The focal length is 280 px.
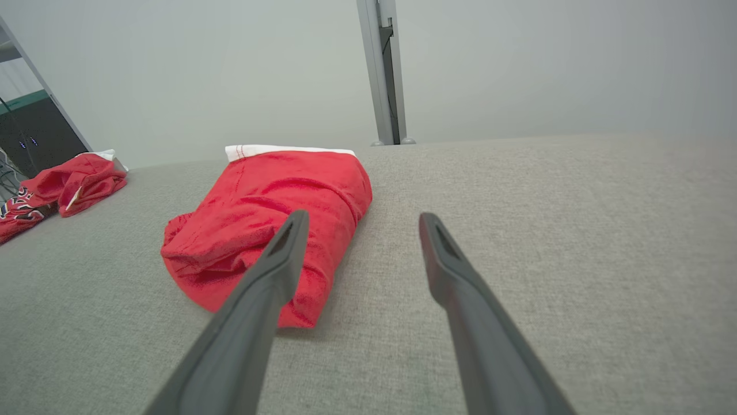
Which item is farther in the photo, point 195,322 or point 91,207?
point 91,207

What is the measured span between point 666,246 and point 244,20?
0.756 m

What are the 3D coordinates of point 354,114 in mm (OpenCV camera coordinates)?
(-28, -216, 678)

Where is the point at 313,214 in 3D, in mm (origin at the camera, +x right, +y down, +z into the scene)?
(-35, 6, 187)

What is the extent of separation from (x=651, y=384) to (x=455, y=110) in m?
0.593

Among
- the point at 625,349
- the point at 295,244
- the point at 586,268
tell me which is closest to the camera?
the point at 295,244

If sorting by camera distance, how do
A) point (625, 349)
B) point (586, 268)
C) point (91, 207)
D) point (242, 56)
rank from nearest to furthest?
point (625, 349)
point (586, 268)
point (91, 207)
point (242, 56)

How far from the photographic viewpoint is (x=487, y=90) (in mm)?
591

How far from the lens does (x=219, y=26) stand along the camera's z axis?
61.1 cm

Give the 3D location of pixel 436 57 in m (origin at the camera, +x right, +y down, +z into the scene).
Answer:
(0.145, -0.301, 0.574)

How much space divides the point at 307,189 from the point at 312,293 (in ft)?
0.254

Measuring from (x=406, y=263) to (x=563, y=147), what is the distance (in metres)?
0.255

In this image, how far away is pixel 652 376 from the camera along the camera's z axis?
4.92 inches

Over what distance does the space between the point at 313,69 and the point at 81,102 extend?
2.506 feet

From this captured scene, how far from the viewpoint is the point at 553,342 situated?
14.6 centimetres

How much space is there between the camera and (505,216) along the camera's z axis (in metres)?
0.227

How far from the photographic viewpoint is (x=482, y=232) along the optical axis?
21.7 cm

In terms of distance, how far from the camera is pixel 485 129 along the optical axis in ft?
2.113

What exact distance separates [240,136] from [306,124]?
0.206 m

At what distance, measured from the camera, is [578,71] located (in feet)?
1.749

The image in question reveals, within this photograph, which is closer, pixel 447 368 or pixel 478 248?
pixel 447 368

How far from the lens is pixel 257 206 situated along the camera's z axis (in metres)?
0.185

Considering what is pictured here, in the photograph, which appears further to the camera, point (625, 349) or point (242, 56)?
point (242, 56)
